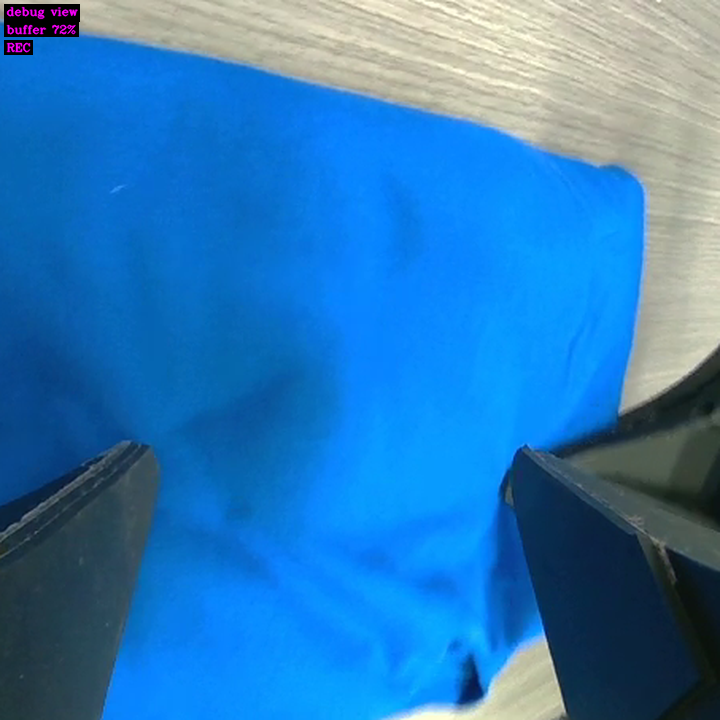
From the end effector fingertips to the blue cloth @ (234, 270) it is 0.053 m.
